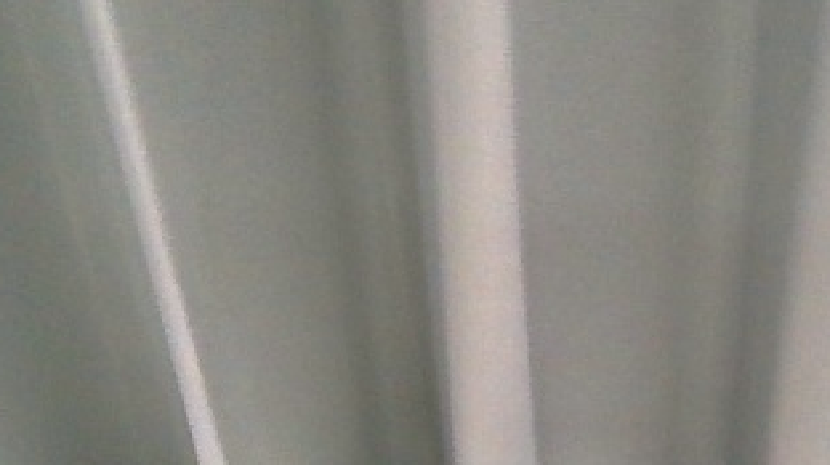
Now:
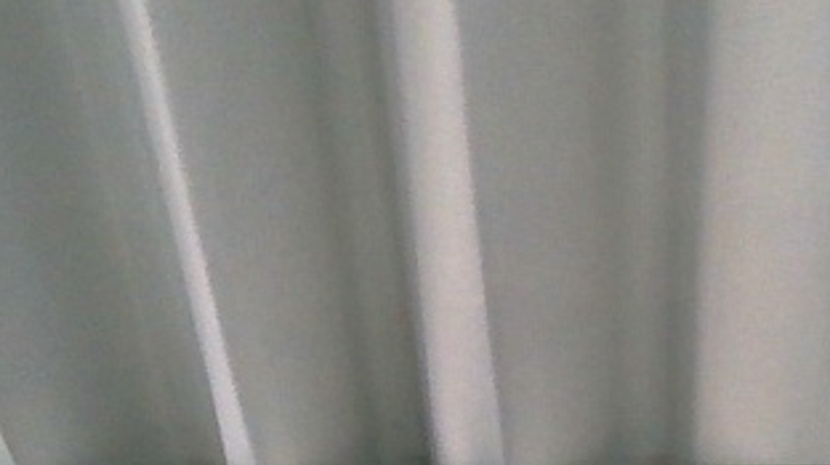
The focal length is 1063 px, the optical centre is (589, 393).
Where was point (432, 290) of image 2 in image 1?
[461, 335]
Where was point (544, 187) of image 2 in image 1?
[604, 215]
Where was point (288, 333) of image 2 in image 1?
[285, 378]
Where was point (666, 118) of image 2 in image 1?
[756, 131]
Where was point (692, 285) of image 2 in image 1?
[775, 332]
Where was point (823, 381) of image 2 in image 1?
out of view
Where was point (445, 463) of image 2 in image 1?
out of view
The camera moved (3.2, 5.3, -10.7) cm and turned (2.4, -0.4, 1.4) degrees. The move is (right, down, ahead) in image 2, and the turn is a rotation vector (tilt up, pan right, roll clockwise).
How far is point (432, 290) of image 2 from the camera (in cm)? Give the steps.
In image 1: (461, 335)
Lens distortion: small
Corrected for the turn = (461, 335) rotated by (-2.4, 0.4, -1.4) degrees = (468, 383)
Parallax in y = 383 − 290 = 93 px
Pixels from centre = 383 − 393 = -10 px
Depth = (focal length × move down − pixels from centre × move ahead) ÷ parallax = (1063 × 5.3 − (-10) × (-10.7)) ÷ 93 = (5633.9 − 107) ÷ 93 = 5526.9 ÷ 93 = 59.4 cm
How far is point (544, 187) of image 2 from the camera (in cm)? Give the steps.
In image 1: (604, 215)
Lens distortion: small
Corrected for the turn = (604, 215) rotated by (-2.4, 0.4, -1.4) degrees = (608, 260)
Parallax in y = 260 − 187 = 73 px
Pixels from centre = 260 − 393 = -133 px
Depth = (focal length × move down − pixels from centre × move ahead) ÷ parallax = (1063 × 5.3 − (-133) × (-10.7)) ÷ 73 = (5633.9 − 1423.1) ÷ 73 = 4210.8 ÷ 73 = 57.7 cm
